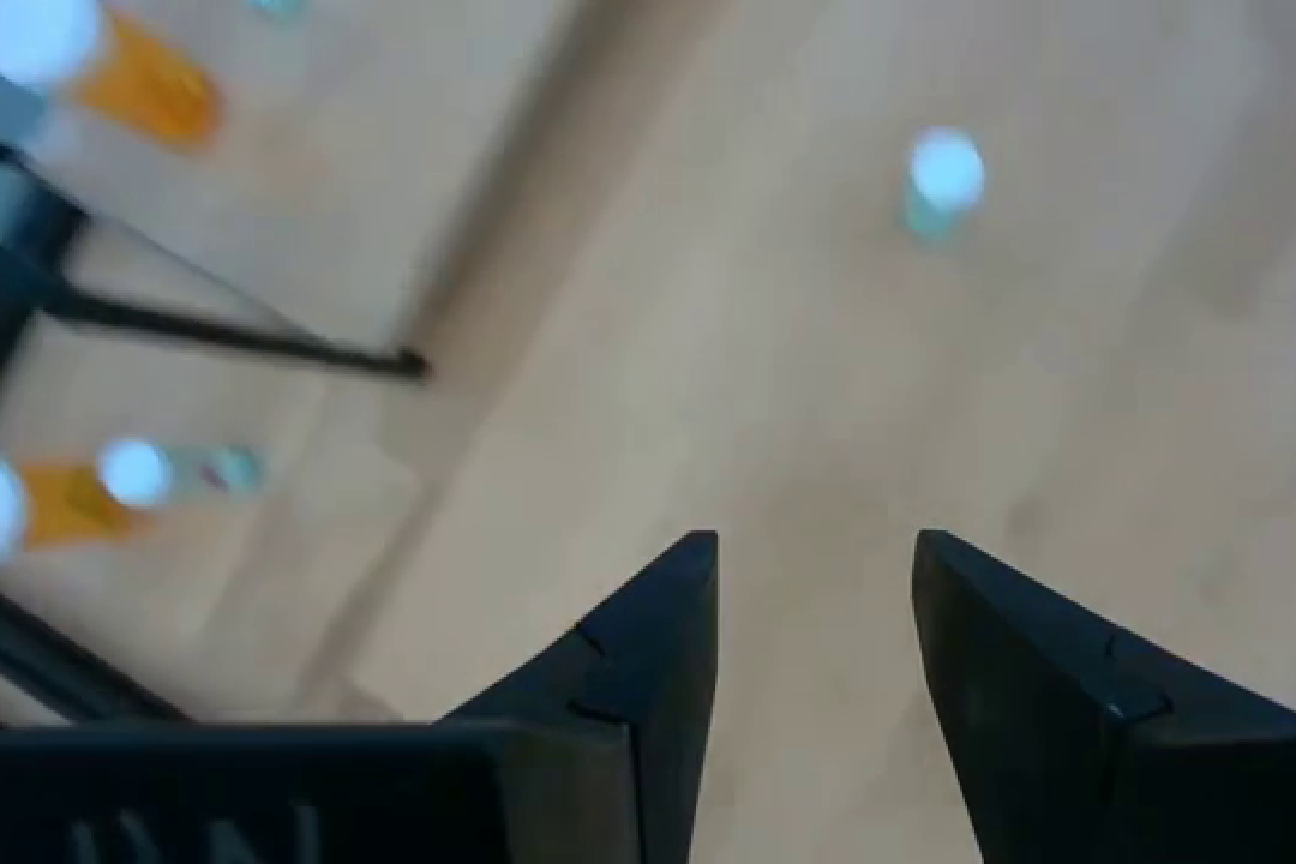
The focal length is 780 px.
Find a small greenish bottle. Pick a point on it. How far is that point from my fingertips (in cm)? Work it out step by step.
Where the fingertips would meet: at (813, 577), depth: about 11.0 cm
Small greenish bottle: at (951, 176), depth: about 30.0 cm
Ahead = object depth - fingertip depth = 30.0 - 11.0 = 19.0 cm
Right of the fingertips: about 7.1 cm
Down from the fingertips: about -12.2 cm
Straight-line distance = sqrt(ahead^2 + right^2 + down^2) = sqrt(19.0^2 + 7.1^2 + (-12.2)^2) = 23.7 cm
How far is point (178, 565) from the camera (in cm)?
38.9
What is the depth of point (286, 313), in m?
0.343
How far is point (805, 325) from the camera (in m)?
0.365
